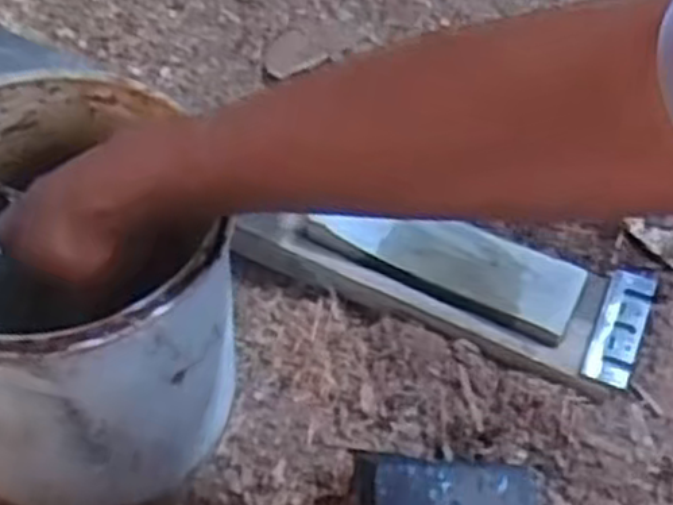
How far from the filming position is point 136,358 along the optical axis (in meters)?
0.458

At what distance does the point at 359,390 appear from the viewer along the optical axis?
0.613 meters

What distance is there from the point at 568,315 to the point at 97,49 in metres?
0.446

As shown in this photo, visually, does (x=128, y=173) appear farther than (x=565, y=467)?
No

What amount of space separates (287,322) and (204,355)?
14.5cm

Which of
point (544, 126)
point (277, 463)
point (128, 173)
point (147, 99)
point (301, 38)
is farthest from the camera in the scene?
point (301, 38)

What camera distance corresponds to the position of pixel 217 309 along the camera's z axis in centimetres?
49.8

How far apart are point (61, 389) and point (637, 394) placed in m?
0.347

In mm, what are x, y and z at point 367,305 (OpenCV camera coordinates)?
(20, 34, 640)

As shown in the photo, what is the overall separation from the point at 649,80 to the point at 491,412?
0.998ft

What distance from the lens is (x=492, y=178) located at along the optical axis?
36.6cm

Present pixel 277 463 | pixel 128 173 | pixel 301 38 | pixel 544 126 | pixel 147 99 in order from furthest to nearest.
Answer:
pixel 301 38
pixel 277 463
pixel 147 99
pixel 128 173
pixel 544 126

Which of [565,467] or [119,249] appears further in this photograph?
[565,467]

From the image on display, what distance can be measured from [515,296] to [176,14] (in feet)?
1.331

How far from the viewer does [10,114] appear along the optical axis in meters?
0.543

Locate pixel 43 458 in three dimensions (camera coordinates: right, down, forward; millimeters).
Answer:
(-150, 105, 509)

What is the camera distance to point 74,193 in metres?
0.457

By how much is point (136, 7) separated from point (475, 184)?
0.557 m

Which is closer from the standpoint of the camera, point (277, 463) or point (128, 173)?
point (128, 173)

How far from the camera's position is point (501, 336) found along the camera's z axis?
0.610 m

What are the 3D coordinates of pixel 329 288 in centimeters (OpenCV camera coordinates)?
(-0.4, 2.3, 64.9)

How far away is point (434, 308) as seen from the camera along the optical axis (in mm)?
622

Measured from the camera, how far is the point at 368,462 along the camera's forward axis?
21.53 inches
